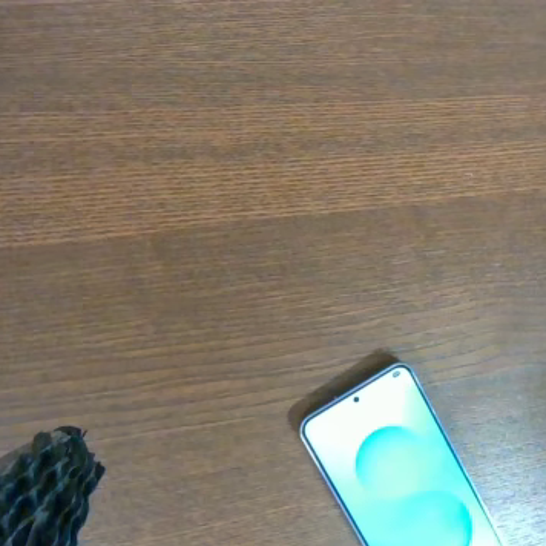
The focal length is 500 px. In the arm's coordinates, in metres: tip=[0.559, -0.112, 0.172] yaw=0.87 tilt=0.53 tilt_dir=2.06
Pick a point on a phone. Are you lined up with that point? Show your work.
Phone: pixel (374, 437)
Spot straight below the gripper: (257, 350)
Offset right in the image ≈ 0.063 m
Offset up in the image ≈ -0.047 m
Image right, in the arm's axes = (cos(yaw), sin(yaw)) = (cos(0.87), sin(0.87)) = (0.645, 0.764)
Image up, in the arm's axes = (-sin(yaw), cos(yaw)) = (-0.764, 0.645)
Move = offset right × image right + offset up × image up = 0.063 × (0.645, 0.764) + (-0.047) × (-0.764, 0.645) = (0.077, 0.018) m
Goal = tip + move = (0.559, -0.112) + (0.077, 0.018) = (0.636, -0.094) m
Distance to move = √(0.077² + 0.018²) = 0.079 m
Lined up (within 0.02 m)? 0.079 ≥ 0.02, so no
